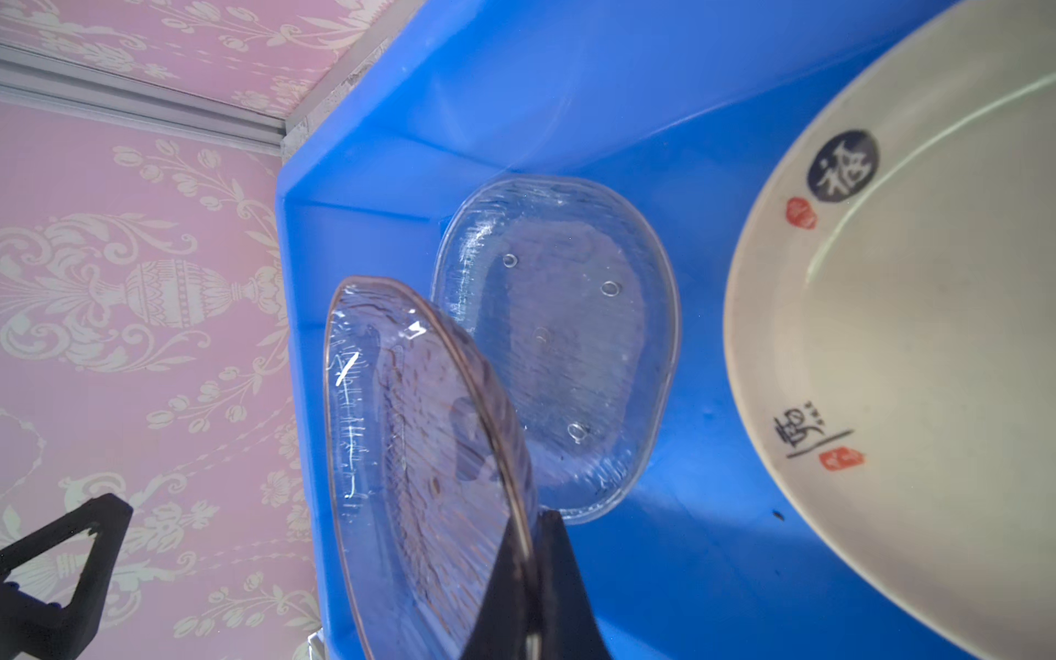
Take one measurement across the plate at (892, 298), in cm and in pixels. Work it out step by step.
Real size ≈ 13.1 cm
Edges: (890, 53), (890, 597)
Size in pixels = 597 - 53 = 544 px
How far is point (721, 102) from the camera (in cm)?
13.0
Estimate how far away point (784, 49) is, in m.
0.104
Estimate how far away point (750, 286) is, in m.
0.117
